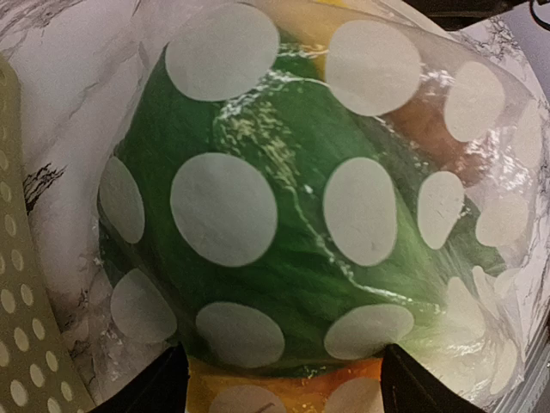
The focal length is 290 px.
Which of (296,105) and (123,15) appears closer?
(296,105)

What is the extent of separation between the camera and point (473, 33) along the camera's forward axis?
247 millimetres

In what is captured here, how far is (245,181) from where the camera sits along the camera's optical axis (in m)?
0.073

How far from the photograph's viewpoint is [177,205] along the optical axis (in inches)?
3.01

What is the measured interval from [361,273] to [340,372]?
0.132 ft

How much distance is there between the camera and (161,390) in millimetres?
71

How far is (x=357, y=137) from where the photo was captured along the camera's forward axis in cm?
7.8

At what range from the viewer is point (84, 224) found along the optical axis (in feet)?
0.386

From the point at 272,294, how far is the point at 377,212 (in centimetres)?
3.8

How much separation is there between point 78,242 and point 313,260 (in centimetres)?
11.3

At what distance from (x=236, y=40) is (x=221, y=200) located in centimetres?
4.6

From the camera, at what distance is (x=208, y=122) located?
0.072 meters

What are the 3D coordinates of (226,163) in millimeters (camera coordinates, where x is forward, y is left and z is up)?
(73, 14, 12)

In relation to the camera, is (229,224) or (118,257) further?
(118,257)

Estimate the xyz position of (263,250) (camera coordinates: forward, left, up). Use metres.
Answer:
(0.076, 0.004, -0.010)

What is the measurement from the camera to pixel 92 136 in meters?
0.122

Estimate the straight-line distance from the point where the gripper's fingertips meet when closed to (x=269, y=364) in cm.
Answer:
0.7

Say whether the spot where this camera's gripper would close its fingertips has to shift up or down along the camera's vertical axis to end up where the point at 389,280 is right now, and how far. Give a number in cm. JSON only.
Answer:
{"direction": "up", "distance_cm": 3.2}

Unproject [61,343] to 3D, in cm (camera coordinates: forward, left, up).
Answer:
(10.6, 10.9, -6.5)

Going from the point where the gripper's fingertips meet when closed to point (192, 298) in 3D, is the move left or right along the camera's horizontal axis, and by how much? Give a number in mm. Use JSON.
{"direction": "left", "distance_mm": 27}

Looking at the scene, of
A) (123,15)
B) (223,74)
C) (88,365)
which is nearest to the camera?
(223,74)

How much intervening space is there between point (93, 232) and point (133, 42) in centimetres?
10.7

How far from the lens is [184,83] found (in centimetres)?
7.3

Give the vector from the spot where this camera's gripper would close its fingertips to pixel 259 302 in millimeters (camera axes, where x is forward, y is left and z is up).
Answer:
(-12, 7, 27)

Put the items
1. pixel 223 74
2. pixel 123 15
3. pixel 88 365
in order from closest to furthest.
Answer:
pixel 223 74
pixel 88 365
pixel 123 15

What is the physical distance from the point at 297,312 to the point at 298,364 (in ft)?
0.075
